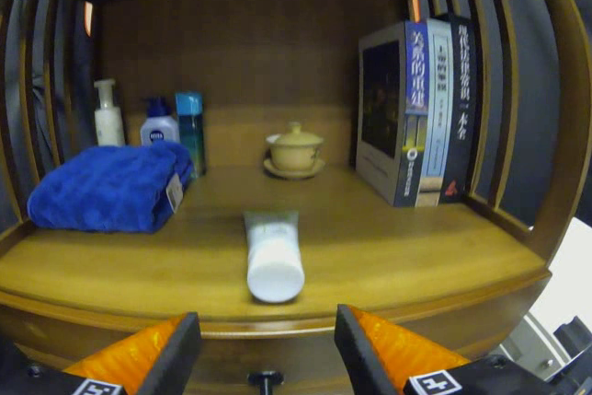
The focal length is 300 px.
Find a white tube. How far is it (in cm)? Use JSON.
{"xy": [274, 257], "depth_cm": 19.7}
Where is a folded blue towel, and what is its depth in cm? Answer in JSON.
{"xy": [108, 189], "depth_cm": 29.8}
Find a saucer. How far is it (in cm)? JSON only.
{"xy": [295, 174], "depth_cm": 45.8}
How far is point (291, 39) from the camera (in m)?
0.46
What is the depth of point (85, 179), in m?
0.32
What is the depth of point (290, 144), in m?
0.43
